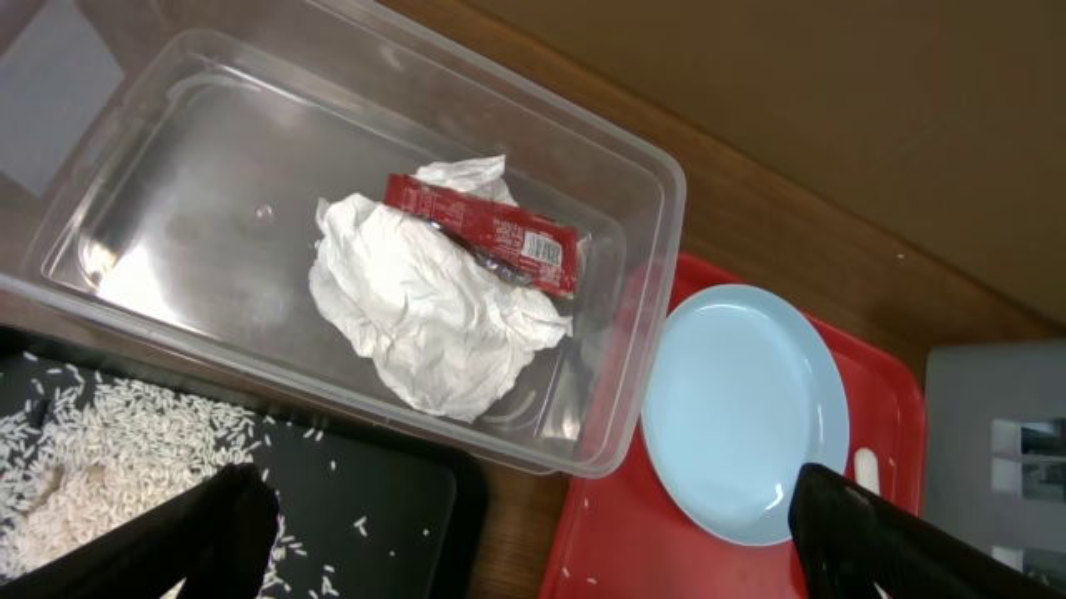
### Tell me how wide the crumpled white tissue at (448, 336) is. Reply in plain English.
roughly 3.4 inches

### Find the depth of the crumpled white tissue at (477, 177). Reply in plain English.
Maybe 13.5 inches.

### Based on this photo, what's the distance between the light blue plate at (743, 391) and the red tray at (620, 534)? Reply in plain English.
Somewhere around 5.6 inches.

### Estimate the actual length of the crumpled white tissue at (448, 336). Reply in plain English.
Roughly 5.4 inches.

